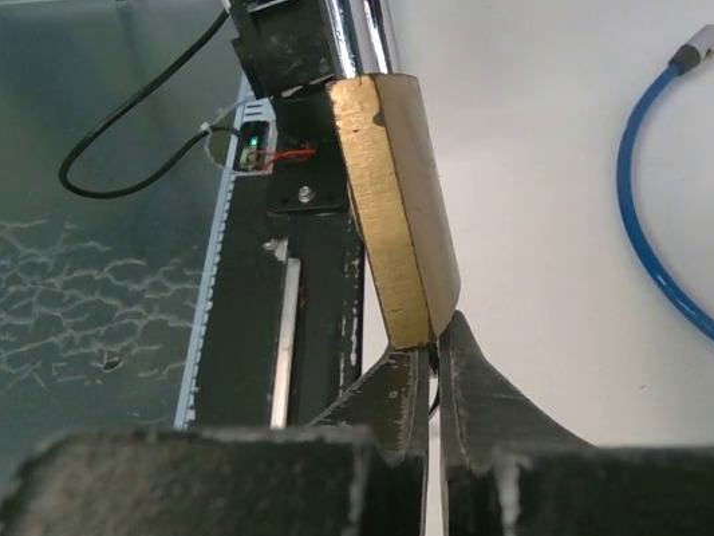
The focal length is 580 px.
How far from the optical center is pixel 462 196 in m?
0.49

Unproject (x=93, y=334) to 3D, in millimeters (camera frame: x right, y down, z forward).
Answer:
(-201, 51, 482)

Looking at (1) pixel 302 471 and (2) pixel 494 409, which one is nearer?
(1) pixel 302 471

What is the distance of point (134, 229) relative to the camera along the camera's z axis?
531mm

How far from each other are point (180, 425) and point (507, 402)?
381 mm

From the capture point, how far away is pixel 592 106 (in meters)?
0.52

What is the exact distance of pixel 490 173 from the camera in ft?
1.63

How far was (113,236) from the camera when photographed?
1.743ft

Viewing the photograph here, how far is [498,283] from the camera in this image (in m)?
0.44

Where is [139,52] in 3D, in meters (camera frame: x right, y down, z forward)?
(-0.234, -0.236, 0.666)

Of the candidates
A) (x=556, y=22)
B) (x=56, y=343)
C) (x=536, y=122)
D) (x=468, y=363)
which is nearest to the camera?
(x=468, y=363)

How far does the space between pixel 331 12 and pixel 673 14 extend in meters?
0.60

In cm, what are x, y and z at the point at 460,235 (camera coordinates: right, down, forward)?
(8.6, -2.7, 47.1)

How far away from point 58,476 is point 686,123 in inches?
22.49

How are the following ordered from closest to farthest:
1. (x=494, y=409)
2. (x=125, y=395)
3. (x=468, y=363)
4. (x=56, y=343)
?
(x=494, y=409), (x=468, y=363), (x=125, y=395), (x=56, y=343)

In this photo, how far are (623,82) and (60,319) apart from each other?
1.768 ft

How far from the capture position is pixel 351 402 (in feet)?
0.29

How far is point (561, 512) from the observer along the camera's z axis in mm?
31

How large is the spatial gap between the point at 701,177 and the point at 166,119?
0.51 metres

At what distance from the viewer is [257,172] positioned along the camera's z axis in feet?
1.77

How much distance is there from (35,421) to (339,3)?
43.7cm

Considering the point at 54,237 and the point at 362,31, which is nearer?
the point at 362,31
